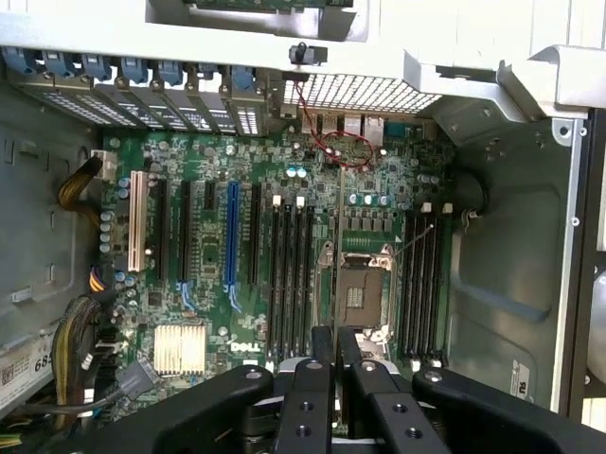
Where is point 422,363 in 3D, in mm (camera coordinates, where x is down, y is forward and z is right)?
(128, 358, 116)

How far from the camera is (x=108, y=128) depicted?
0.33m

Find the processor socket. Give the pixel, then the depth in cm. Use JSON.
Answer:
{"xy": [363, 295], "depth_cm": 35.0}

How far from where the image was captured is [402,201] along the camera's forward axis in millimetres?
346

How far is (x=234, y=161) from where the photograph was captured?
0.34m

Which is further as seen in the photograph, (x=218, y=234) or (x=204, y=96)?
(x=218, y=234)

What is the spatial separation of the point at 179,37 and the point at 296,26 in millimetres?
200

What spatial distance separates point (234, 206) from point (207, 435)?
10.08 inches

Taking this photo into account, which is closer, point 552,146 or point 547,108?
point 547,108

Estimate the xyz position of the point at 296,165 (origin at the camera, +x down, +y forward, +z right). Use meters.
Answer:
(-0.060, 0.340, -0.005)

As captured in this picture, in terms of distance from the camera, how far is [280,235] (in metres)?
0.34

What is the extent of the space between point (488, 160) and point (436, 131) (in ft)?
0.21

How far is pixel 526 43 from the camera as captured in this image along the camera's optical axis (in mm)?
375

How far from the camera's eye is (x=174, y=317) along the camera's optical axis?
1.096 ft

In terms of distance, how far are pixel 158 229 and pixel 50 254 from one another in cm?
8.4

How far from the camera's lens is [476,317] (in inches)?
12.37

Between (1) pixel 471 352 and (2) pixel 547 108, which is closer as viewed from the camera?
(2) pixel 547 108

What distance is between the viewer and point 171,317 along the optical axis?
33.4 centimetres
